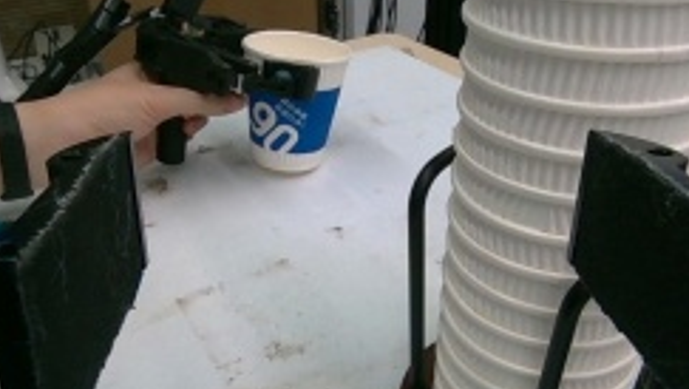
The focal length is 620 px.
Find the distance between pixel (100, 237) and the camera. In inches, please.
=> About 3.5 inches.
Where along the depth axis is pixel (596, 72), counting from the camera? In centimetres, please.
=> About 16.5 centimetres.
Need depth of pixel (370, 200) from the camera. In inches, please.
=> About 18.0 inches.
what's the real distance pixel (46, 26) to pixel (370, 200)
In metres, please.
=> About 2.086 metres.
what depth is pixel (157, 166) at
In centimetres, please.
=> About 50.8 centimetres.
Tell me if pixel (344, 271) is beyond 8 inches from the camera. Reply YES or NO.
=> YES.
